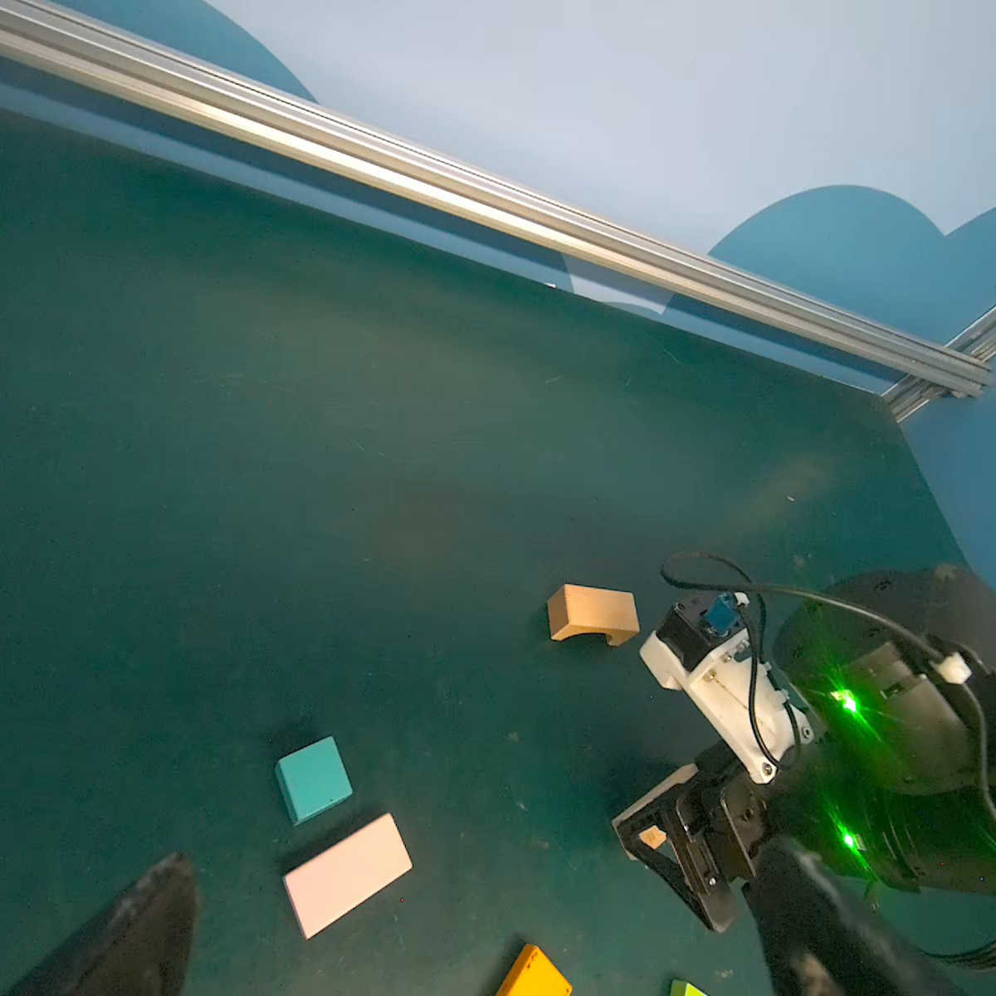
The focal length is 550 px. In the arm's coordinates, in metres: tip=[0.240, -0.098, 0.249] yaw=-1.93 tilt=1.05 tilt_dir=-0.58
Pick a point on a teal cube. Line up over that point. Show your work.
Teal cube: pixel (310, 773)
Spot straight below the gripper: (299, 899)
Offset right in the picture: about -0.004 m
Offset up in the picture: about 0.052 m
Picture right, in the arm's axes = (cos(yaw), sin(yaw)) = (cos(-1.93), sin(-1.93)) = (-0.352, -0.936)
Picture up, in the arm's axes = (-sin(yaw), cos(yaw)) = (0.936, -0.352)
Move = offset right * picture right + offset up * picture up = -0.004 * (-0.352, -0.936) + 0.052 * (0.936, -0.352) = (0.050, -0.015) m
Target = tip + move = (0.240, -0.098) + (0.050, -0.015) = (0.290, -0.113) m
Distance to move = sqrt(0.050^2 + (-0.015)^2) = 0.052 m
Lined up already (within 0.02 m)? 0.052 >= 0.02, so no
